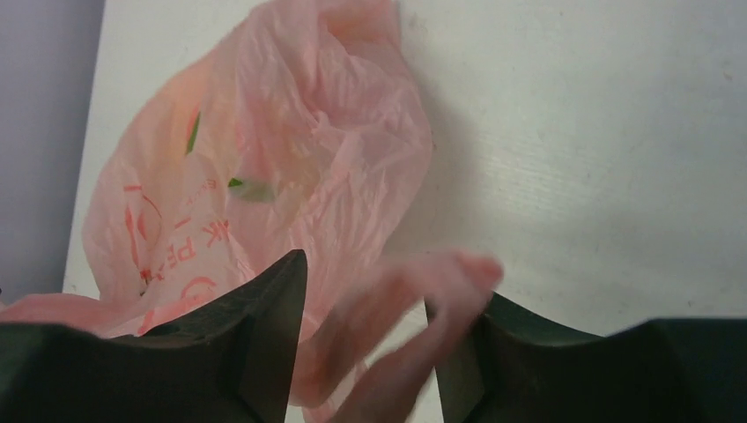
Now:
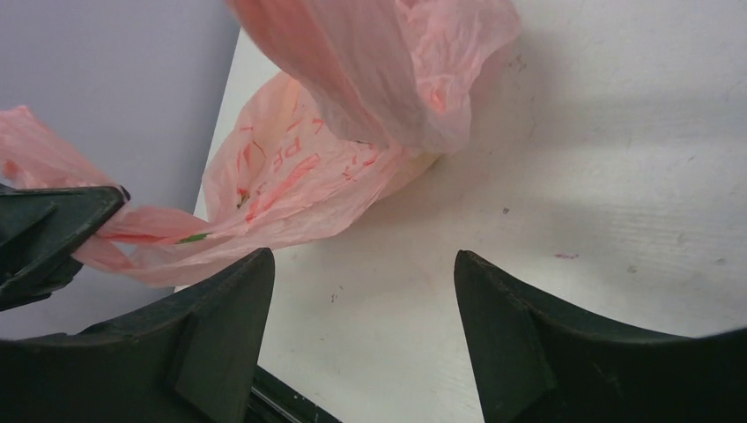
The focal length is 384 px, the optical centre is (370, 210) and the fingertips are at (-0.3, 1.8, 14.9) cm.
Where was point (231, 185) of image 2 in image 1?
[124, 250]
